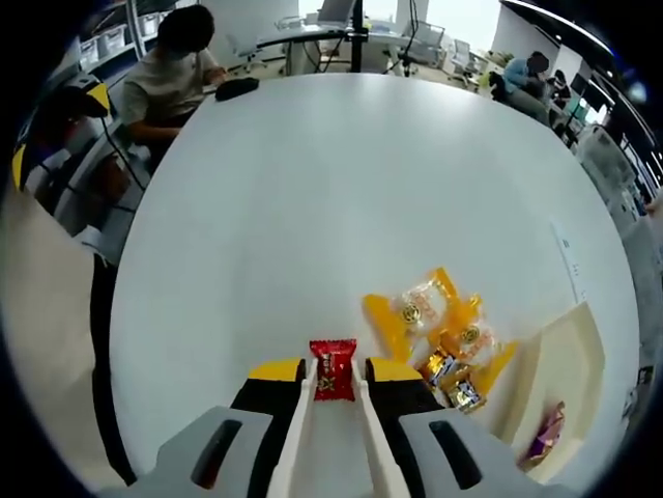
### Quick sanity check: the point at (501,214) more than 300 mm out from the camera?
No

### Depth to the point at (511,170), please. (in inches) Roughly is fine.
Its depth is about 9 in.

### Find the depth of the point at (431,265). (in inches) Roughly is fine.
Roughly 7 in.

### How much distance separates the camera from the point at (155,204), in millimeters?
Somewhere near 200 mm.

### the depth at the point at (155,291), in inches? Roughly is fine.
Depth: 6 in.

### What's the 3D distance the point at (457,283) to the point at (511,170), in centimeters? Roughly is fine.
24 cm

